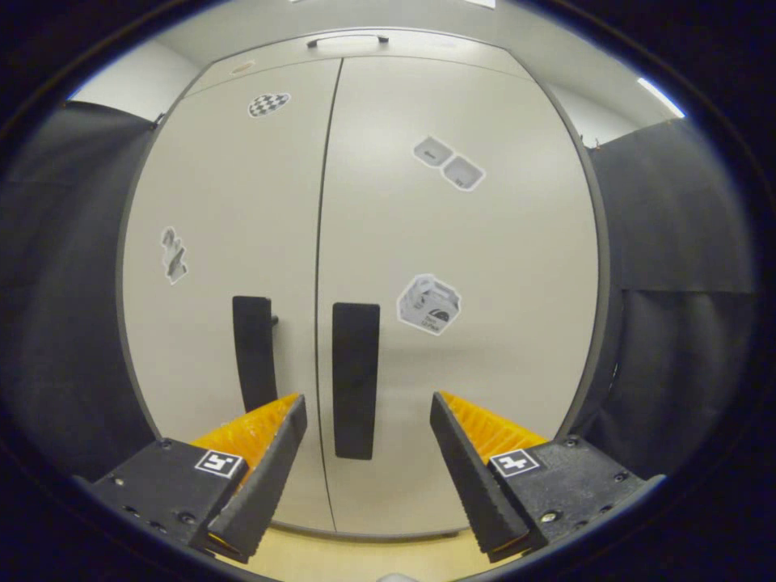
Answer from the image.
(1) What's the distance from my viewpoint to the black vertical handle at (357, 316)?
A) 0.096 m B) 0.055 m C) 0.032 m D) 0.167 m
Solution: D) 0.167 m
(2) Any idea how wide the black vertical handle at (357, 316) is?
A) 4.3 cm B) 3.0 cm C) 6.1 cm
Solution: B) 3.0 cm
